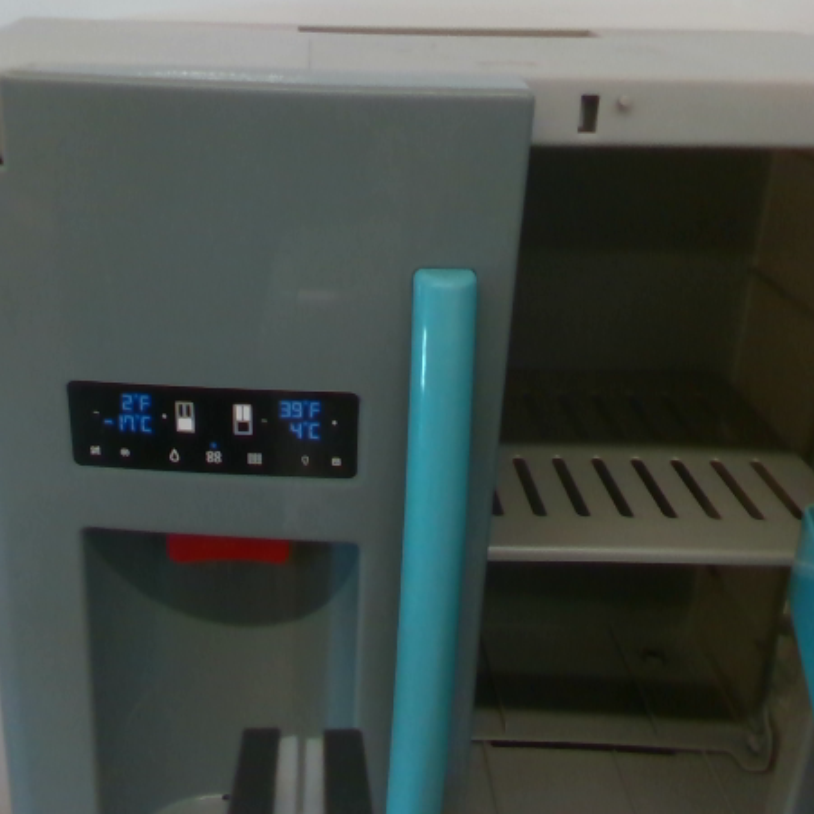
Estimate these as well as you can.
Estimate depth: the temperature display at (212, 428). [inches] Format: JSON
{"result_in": 13.1}
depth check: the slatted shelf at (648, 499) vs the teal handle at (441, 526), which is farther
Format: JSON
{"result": "slatted shelf"}
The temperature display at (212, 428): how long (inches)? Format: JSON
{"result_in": 3.4}
